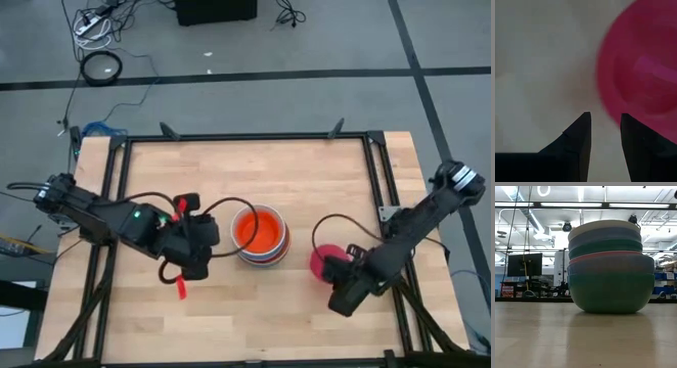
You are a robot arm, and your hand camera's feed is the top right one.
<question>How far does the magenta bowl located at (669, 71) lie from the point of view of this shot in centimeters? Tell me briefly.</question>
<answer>Close to 16.4 centimetres.</answer>
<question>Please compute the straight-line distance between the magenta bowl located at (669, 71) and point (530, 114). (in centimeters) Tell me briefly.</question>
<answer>Straight line: 15.6 centimetres.</answer>
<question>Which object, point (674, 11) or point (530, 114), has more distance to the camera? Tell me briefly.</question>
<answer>Point (530, 114) is further away.</answer>
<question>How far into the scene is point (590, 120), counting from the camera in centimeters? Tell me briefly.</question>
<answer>Roughly 9.6 centimetres.</answer>
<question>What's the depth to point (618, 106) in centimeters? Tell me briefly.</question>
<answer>Approximately 17.7 centimetres.</answer>
